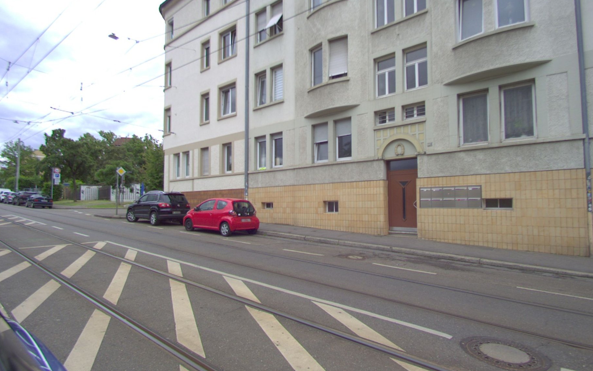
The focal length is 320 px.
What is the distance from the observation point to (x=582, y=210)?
8489 mm

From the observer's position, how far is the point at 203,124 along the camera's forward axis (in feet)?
65.6

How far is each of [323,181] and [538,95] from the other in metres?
7.72

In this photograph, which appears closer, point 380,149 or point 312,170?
point 380,149

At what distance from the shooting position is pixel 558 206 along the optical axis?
346 inches

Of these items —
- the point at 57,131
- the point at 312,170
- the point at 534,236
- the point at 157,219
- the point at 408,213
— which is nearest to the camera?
the point at 534,236

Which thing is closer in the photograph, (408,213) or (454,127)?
(454,127)

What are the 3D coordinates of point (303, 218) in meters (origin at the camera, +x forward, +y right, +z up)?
(14.50, 0.29, -1.43)

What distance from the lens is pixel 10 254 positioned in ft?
26.2

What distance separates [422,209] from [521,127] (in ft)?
12.2

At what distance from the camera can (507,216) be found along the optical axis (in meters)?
9.53

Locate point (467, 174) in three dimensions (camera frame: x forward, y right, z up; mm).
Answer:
(10309, 5401, 353)

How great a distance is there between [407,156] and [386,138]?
1.06 metres

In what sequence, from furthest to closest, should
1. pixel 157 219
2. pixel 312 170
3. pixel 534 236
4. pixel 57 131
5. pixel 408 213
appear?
pixel 57 131
pixel 157 219
pixel 312 170
pixel 408 213
pixel 534 236

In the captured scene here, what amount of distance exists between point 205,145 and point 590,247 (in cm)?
1792

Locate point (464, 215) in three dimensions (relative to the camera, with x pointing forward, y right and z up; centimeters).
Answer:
(1025, 527, -91)

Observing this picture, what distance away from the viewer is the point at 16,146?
69035 millimetres

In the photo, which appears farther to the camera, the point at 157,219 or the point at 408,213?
the point at 157,219

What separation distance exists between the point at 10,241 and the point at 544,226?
15.9m

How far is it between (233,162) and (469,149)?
39.0 feet

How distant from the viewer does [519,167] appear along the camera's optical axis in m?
9.42

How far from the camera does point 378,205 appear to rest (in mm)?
12153

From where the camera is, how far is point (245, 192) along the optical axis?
1709 cm
